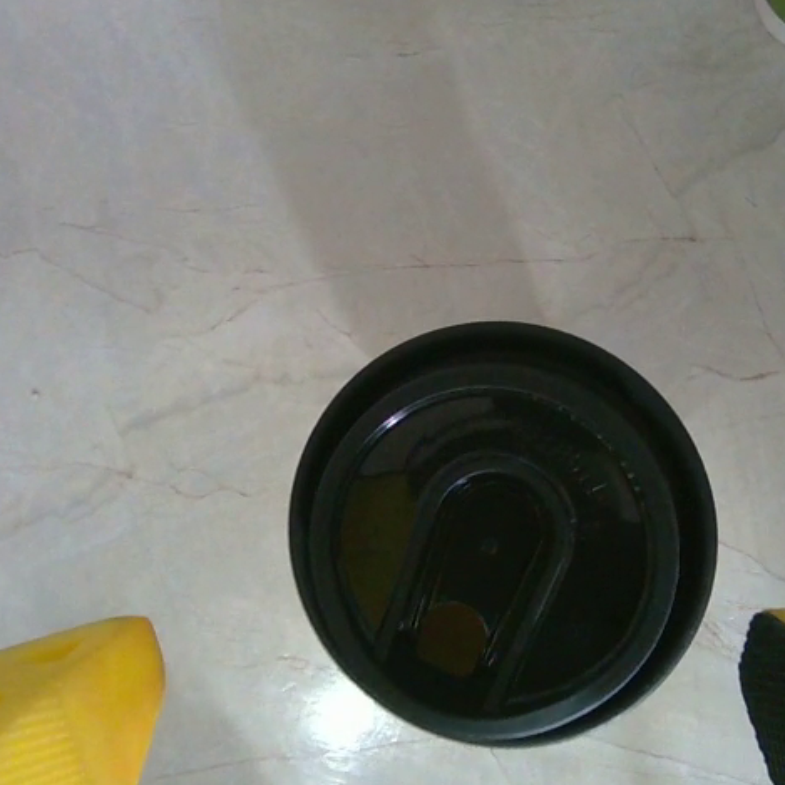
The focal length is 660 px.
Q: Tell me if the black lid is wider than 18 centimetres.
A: No
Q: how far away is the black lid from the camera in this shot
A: 13.7 centimetres
